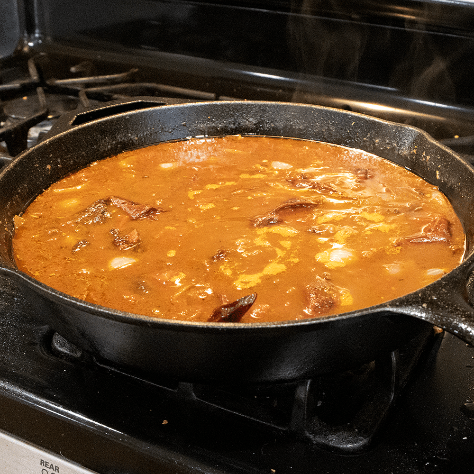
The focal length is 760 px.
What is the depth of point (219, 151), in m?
0.581
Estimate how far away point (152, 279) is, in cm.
43.5
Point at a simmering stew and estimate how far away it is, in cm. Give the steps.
Position in the image: (239, 232)
Edge pixels: (16, 232), (461, 228)
Size in pixels = √((461 − 16)² + (232 − 228)²) = 445 px
Physical size ≈ 27.9 cm
Depth = focal length × physical size / size in pixels = 760 × 27.9 / 445 = 47.6 cm
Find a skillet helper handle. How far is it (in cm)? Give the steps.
Position in the image: (103, 113)
Edge pixels: (44, 135), (168, 101)
Size in pixels = √((168 − 44)² + (135 − 101)²) = 129 px
Physical size ≈ 9.6 cm
Depth = focal length × physical size / size in pixels = 760 × 9.6 / 129 = 56.6 cm
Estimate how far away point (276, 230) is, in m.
0.480
